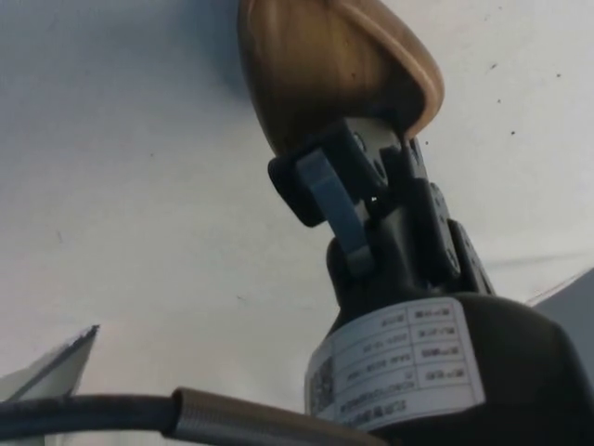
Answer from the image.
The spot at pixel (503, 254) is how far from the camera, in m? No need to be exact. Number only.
0.52
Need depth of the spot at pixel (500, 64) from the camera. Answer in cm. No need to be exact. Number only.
31
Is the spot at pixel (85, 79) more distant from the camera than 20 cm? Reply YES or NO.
YES
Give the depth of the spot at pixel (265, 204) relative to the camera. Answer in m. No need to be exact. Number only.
0.35
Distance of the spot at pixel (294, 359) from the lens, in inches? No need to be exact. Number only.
22
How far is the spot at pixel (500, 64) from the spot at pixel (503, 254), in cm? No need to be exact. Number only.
25
